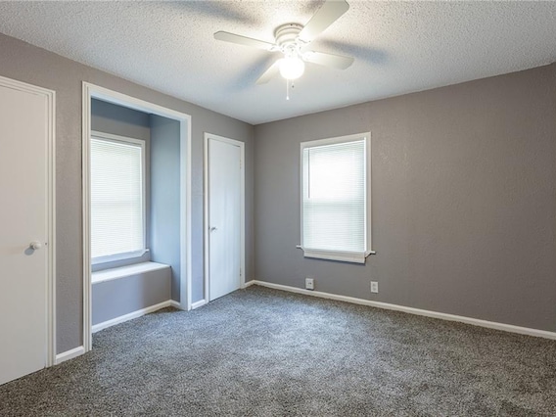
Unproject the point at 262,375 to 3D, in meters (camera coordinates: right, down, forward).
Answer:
(-0.11, 1.19, 2.17)

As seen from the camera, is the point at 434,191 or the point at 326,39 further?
the point at 434,191

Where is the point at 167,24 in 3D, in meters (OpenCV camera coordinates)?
(-0.74, -1.23, 2.01)

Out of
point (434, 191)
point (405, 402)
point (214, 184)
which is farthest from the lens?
point (214, 184)

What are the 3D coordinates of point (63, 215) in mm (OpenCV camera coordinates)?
(-1716, 59, 2380)

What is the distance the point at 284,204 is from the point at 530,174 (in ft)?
8.71

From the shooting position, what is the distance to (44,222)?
7.41ft

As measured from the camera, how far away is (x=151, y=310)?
3441 mm

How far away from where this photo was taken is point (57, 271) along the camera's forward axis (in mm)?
2337

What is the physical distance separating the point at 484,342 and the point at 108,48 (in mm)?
3915

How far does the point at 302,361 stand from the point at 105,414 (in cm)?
135

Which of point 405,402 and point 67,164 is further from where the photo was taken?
point 67,164

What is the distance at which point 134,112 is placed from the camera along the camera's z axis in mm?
3759

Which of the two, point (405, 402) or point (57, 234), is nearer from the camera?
point (405, 402)

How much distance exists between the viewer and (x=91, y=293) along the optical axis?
2643 mm

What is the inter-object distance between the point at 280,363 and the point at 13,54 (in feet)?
9.79

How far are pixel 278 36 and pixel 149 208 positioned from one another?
2.73m

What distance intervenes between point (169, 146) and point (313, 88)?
1860 millimetres

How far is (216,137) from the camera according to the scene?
3.90m

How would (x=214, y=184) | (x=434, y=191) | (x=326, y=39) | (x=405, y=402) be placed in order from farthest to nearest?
1. (x=214, y=184)
2. (x=434, y=191)
3. (x=326, y=39)
4. (x=405, y=402)

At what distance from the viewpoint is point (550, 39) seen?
2270mm

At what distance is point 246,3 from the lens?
5.92 ft

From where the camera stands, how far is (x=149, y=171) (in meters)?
3.89
